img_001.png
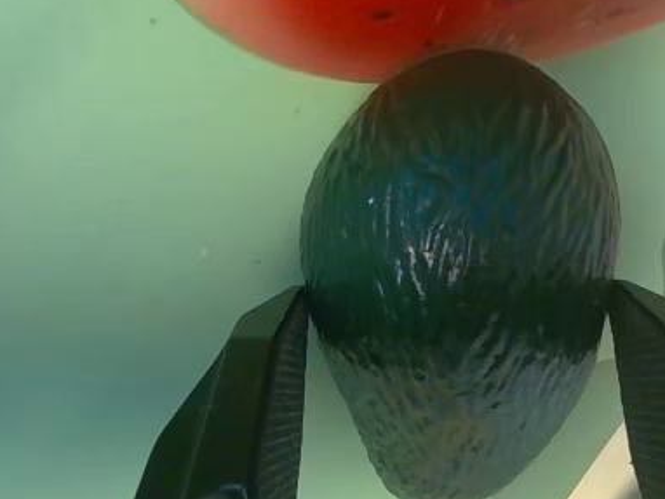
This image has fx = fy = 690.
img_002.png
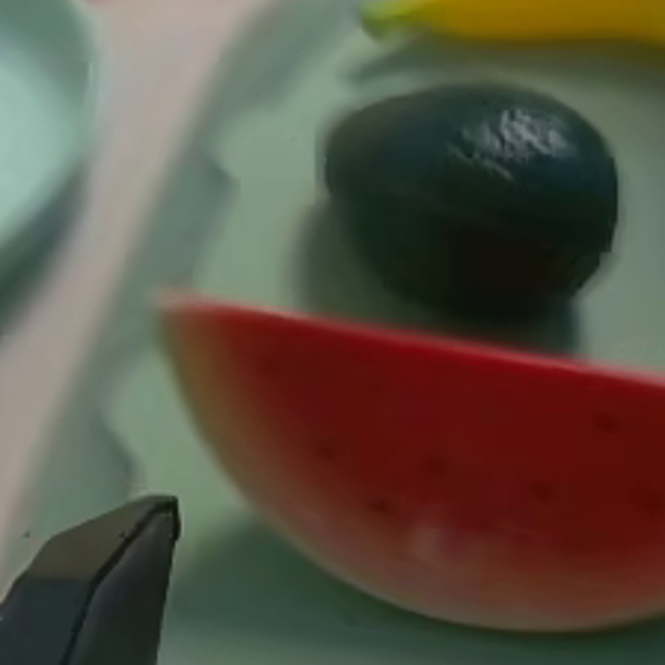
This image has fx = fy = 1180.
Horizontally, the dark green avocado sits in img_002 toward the right.
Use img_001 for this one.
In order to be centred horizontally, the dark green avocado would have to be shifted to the left.
